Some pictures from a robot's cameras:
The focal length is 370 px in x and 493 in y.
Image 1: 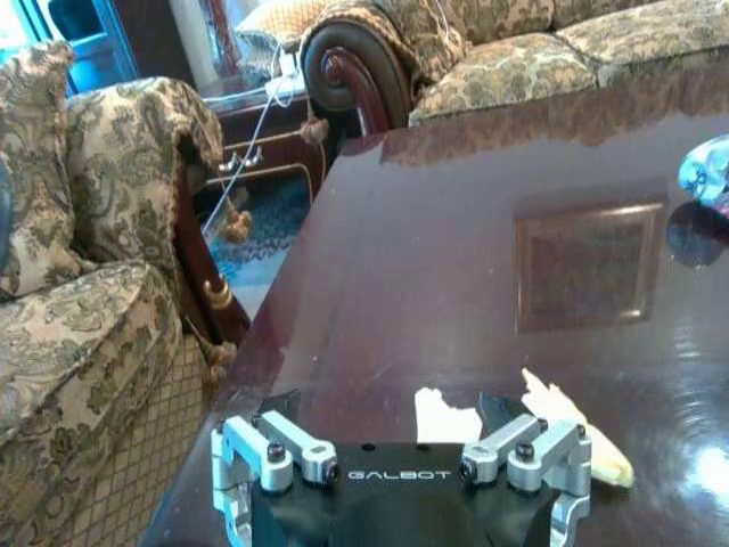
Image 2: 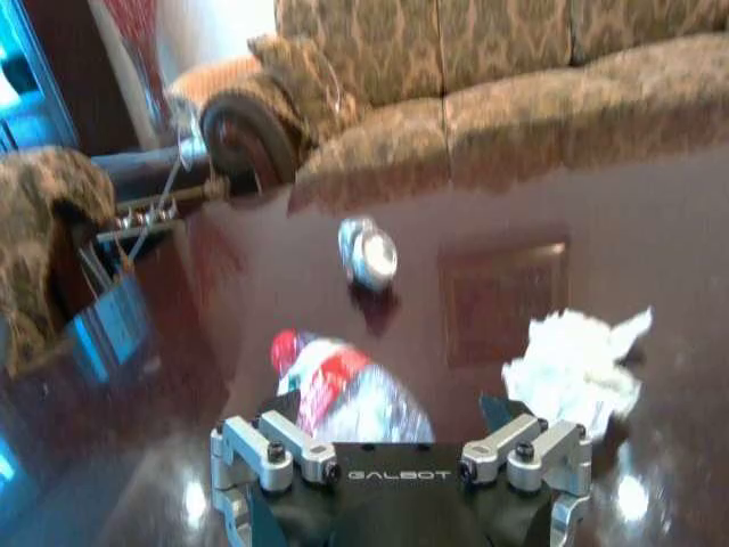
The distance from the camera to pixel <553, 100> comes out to 108.4 cm.
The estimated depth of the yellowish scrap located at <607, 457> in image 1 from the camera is 19.2 cm.
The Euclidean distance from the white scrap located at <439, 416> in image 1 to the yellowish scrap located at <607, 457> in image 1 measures 9.5 cm.
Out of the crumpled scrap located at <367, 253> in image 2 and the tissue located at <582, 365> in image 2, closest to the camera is the tissue.
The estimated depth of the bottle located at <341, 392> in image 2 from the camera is 21.7 cm.
